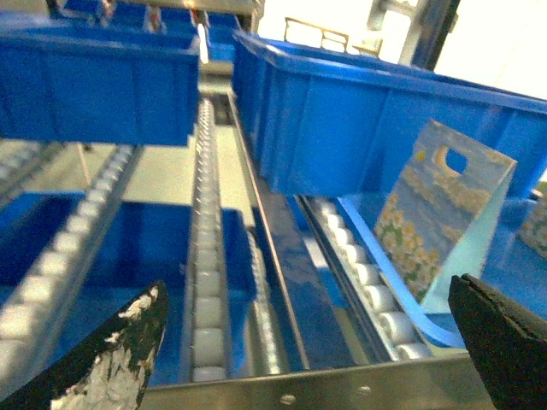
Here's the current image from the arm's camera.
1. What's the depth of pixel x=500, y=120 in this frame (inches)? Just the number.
18.3
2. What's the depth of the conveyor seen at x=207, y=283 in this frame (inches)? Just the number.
13.0
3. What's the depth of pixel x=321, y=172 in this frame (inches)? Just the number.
17.7
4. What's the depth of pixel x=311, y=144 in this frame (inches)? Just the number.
16.7
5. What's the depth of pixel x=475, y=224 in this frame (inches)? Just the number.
10.9
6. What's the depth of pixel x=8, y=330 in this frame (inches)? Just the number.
10.2
